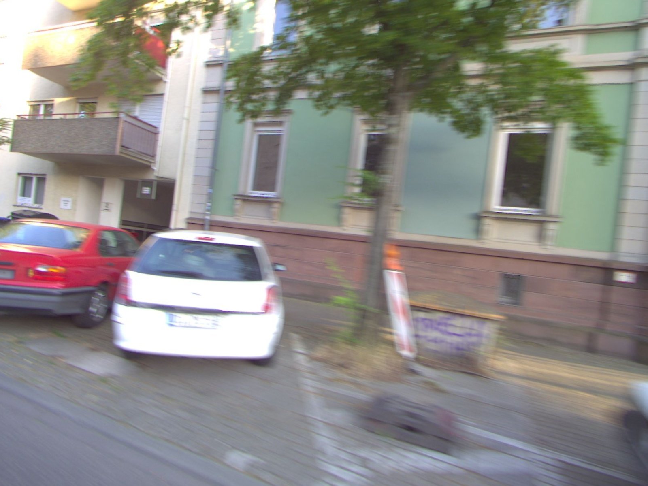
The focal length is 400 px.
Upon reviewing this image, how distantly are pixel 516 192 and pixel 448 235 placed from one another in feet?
24.6

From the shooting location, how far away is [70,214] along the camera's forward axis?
14335mm

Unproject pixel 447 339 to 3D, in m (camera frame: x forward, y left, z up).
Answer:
(5.55, -1.71, -1.30)

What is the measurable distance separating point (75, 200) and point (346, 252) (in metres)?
10.5

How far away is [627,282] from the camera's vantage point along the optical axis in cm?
783

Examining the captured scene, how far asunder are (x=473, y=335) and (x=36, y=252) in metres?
5.59

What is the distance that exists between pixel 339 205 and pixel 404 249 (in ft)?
6.66

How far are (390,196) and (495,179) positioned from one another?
4.73 metres

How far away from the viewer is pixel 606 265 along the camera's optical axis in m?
7.99

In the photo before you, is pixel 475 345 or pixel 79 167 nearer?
pixel 475 345

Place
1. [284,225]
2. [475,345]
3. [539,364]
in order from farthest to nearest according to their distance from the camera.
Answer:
1. [284,225]
2. [539,364]
3. [475,345]

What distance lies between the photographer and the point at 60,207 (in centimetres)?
1453

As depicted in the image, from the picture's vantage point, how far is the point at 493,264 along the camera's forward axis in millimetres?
8840

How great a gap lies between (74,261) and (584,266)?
29.6ft

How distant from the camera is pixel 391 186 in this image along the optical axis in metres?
5.40

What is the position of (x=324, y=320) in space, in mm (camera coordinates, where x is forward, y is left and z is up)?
(8129, -13, -1516)

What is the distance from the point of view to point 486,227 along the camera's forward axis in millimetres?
8909

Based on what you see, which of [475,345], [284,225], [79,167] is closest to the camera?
[475,345]

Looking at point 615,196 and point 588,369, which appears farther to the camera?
point 615,196

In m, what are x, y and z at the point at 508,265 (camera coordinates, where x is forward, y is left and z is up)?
(8.73, -4.00, -0.46)

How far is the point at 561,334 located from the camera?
26.5ft

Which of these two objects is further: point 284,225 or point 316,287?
point 284,225

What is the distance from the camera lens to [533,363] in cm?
649
